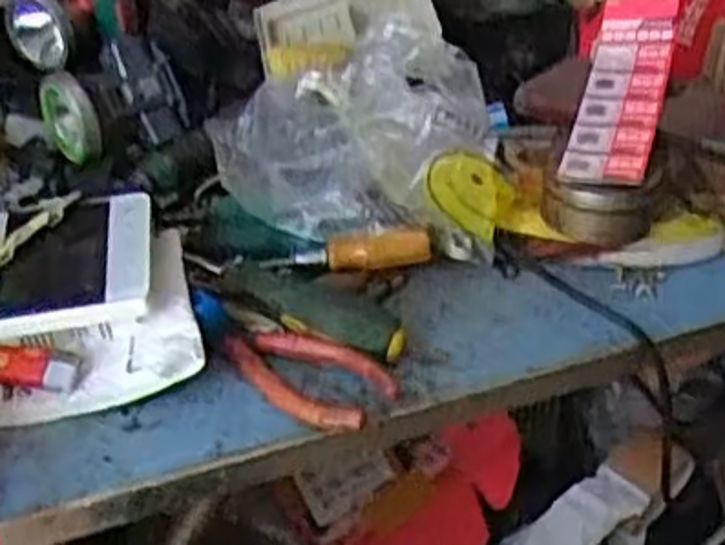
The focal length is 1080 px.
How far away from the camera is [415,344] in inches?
23.55

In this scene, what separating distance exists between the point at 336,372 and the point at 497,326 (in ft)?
0.340

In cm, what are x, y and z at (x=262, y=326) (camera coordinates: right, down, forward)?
(-5.5, 3.0, 59.8)

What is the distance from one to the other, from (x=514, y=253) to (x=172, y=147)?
23.1 centimetres

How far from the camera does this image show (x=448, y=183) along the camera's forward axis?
0.649 m

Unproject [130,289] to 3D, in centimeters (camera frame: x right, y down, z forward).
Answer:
(-11.4, 0.9, 53.8)

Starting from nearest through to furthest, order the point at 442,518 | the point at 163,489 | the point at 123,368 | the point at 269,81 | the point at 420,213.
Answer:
the point at 163,489, the point at 123,368, the point at 420,213, the point at 269,81, the point at 442,518

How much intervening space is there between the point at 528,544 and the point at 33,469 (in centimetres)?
49.5

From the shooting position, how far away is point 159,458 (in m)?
0.513

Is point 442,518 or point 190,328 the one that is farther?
point 442,518

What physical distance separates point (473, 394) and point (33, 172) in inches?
12.57

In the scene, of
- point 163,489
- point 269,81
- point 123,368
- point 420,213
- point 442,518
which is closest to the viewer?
point 163,489

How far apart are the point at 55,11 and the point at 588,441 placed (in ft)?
1.834

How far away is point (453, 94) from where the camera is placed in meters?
0.712

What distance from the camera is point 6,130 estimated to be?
724 mm

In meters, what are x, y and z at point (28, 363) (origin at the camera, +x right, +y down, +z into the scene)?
(-0.166, 0.045, 0.543)

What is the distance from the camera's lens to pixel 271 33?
815mm

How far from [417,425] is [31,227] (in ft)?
0.743

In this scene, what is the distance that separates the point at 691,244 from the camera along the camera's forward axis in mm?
687

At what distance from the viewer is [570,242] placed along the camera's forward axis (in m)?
0.662

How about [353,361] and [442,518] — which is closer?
[353,361]

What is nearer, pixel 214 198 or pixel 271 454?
pixel 271 454

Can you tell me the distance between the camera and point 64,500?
0.481 m
